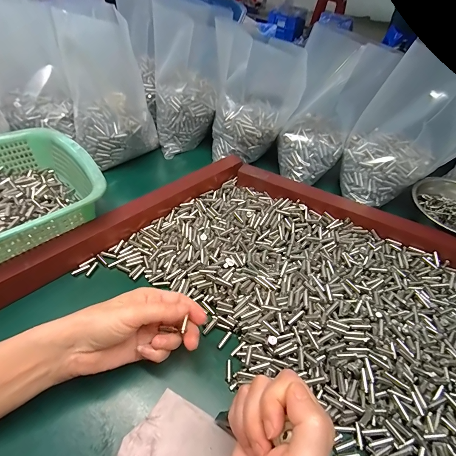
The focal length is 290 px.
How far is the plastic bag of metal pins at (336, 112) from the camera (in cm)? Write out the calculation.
Endpoints: (359, 35), (298, 182)
Physical size ≈ 24.6 cm
Size in pixels = √((359 - 298)² + (182 - 35)²) = 159 px
Distance = focal length · physical size / size in pixels = 290 · 24.6 / 159 = 44.9 cm
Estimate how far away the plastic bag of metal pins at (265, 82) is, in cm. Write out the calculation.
Endpoints: (223, 18), (218, 160)
Physical size ≈ 23.8 cm
Size in pixels = √((223 - 218)² + (160 - 18)²) = 142 px
Distance = focal length · physical size / size in pixels = 290 · 23.8 / 142 = 48.6 cm
